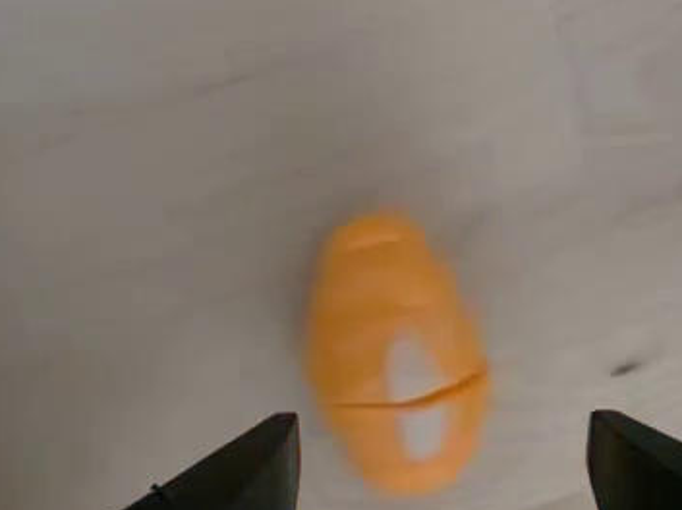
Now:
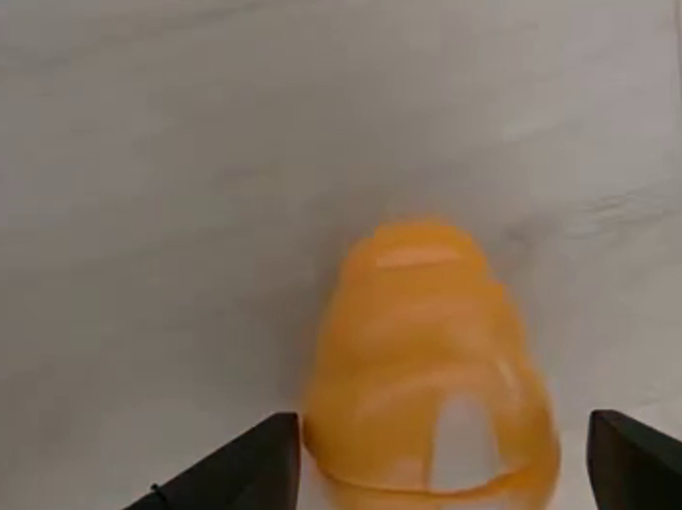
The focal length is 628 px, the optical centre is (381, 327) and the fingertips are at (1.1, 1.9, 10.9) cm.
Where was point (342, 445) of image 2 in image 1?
[324, 377]
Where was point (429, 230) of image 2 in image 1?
[384, 220]
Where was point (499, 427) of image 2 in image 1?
[437, 353]
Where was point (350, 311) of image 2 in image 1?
[328, 282]
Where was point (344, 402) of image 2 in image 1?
[329, 342]
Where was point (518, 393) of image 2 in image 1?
[450, 328]
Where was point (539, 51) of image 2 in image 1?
[467, 84]
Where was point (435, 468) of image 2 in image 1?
[390, 386]
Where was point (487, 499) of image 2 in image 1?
[432, 406]
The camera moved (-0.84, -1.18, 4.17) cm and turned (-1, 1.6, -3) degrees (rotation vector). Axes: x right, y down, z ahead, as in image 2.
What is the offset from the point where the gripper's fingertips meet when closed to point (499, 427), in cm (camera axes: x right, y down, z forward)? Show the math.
Same point in image 1: (437, 353)
Lens distortion: small
With the camera's turn undone = (437, 353) rotated by (1, -1.6, 3) degrees = (418, 344)
Parallax in y = 344 - 427 = -83 px
Pixels from centre = 344 - 327 = 17 px
Depth = (focal length × move down - pixels from centre × move ahead) / parallax = (628 × (-1.18) - 17 × 4.17) / (-83) = (-741.04 - 70.89) / (-83) = -811.93 / (-83) = 9.8 cm
Right of the camera = (x - centre x) × depth / focal length = (499 - 381) × 9.8 / 628 = 1.8 cm
Down from the camera = (y - centre y) × depth / focal length = (427 - 327) × 9.8 / 628 = 1.6 cm
Offset = (right, down, depth) - fingertips = (1.8, 1.6, 9.8) - (1.1, 1.9, 10.9) = (0.7, -0.3, -1.1) cm
Between the fingers? yes
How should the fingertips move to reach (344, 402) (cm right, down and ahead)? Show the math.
Same point in image 1: (329, 342)
Lens distortion: small
With the camera's turn undone = (329, 342) rotated by (1, -1.6, 3) degrees = (311, 328)
Parallax in y = 328 - 402 = -74 px
Pixels from centre = 328 - 327 = 1 px
Depth = (focal length × move down - pixels from centre × move ahead) / parallax = (628 × (-1.18) - 1 × 4.17) / (-74) = (-741.04 - 4.17) / (-74) = -745.21 / (-74) = 10.1 cm
Right of the camera = (x - centre x) × depth / focal length = (344 - 381) × 10.1 / 628 = -0.6 cm
Down from the camera = (y - centre y) × depth / focal length = (402 - 327) × 10.1 / 628 = 1.2 cm
Offset = (right, down, depth) - fingertips = (-0.6, 1.2, 10.1) - (1.1, 1.9, 10.9) = (-1.7, -0.7, -0.8) cm
Between the fingers? yes
